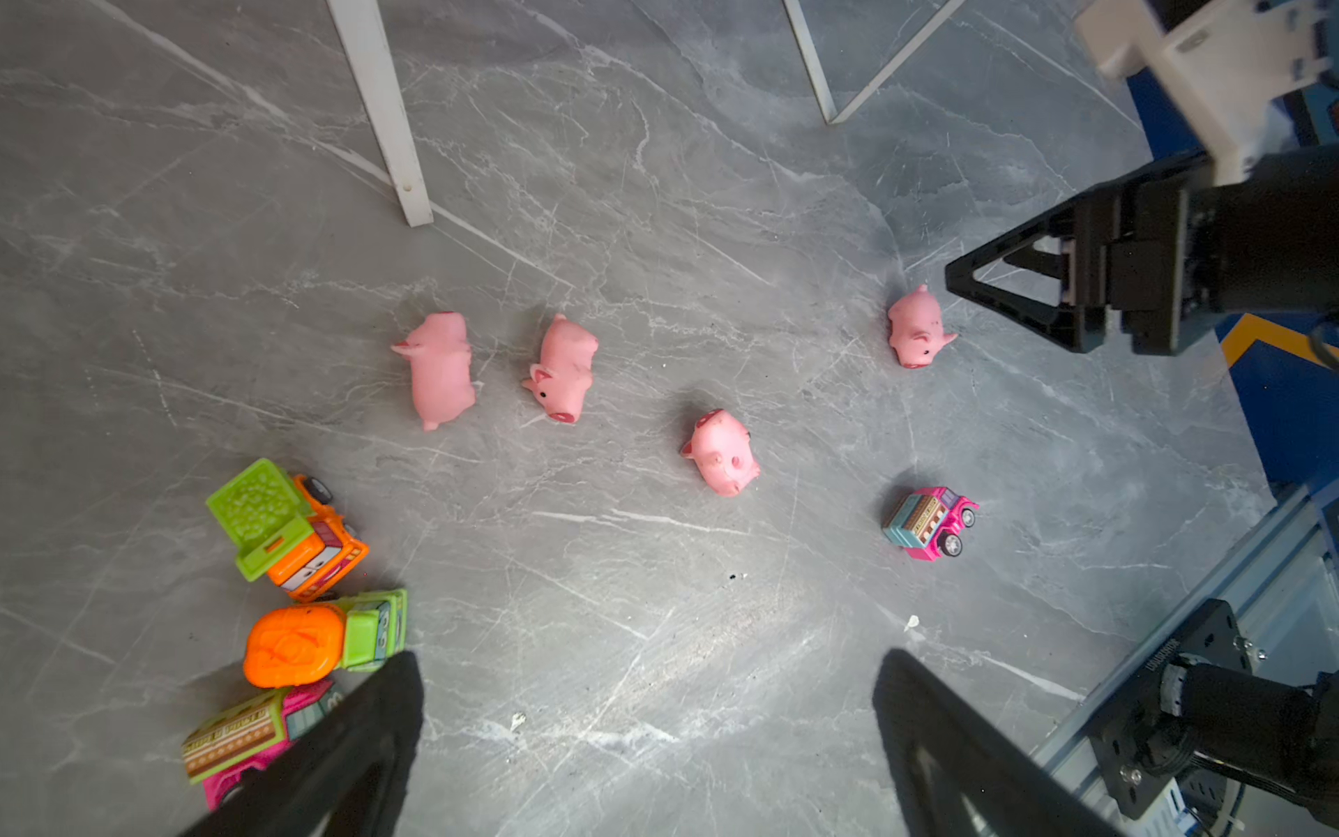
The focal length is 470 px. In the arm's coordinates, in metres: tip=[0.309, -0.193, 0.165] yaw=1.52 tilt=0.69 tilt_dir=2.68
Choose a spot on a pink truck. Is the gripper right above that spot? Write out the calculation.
Pink truck: at (239, 742)
Going straight down, the gripper lands at: (552, 566)
Offset right in the picture ≈ -0.114 m
Offset up in the picture ≈ -0.050 m
Picture right, in the arm's axes = (cos(yaw), sin(yaw)) = (cos(1.52), sin(1.52)) = (0.051, 0.999)
Picture up, in the arm's axes = (-sin(yaw), cos(yaw)) = (-0.999, 0.051)
Move = offset right × picture right + offset up × picture up = -0.114 × (0.051, 0.999) + (-0.050) × (-0.999, 0.051) = (0.044, -0.116) m
Goal = tip + move = (0.309, -0.193) + (0.044, -0.116) = (0.353, -0.309) m
Length of the move = √(0.044² + (-0.116)²) = 0.124 m
Lined up (within 0.02 m)? 0.124 ≥ 0.02, so no
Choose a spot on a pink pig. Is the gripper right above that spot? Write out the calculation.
Pink pig: at (434, 347)
Going straight down, the gripper lands at: (552, 566)
Offset right in the picture ≈ -0.058 m
Offset up in the picture ≈ 0.092 m
Picture right, in the arm's axes = (cos(yaw), sin(yaw)) = (cos(1.52), sin(1.52)) = (0.051, 0.999)
Picture up, in the arm's axes = (-sin(yaw), cos(yaw)) = (-0.999, 0.051)
Move = offset right × picture right + offset up × picture up = -0.058 × (0.051, 0.999) + 0.092 × (-0.999, 0.051) = (-0.095, -0.053) m
Goal = tip + move = (0.309, -0.193) + (-0.095, -0.053) = (0.214, -0.246) m
Length of the move = √((-0.095)² + (-0.053)²) = 0.109 m
Lined up (within 0.02 m)? 0.109 ≥ 0.02, so no
